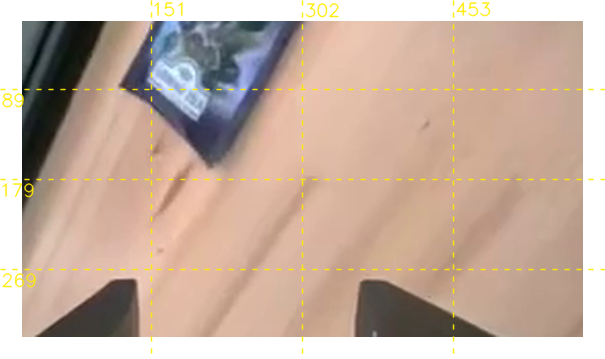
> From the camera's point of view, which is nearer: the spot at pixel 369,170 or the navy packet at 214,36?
spot at pixel 369,170
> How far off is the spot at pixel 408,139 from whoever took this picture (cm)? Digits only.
20.3
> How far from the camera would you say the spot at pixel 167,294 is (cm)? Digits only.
25.8
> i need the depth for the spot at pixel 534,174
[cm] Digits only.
18.3
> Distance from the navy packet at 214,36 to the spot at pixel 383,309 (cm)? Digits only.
17.0
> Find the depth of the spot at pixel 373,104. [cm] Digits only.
21.1
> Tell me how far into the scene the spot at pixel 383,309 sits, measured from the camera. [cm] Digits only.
9.7
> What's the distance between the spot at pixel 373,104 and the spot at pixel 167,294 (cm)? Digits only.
11.1
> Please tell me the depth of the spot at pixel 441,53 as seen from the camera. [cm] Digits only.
19.9
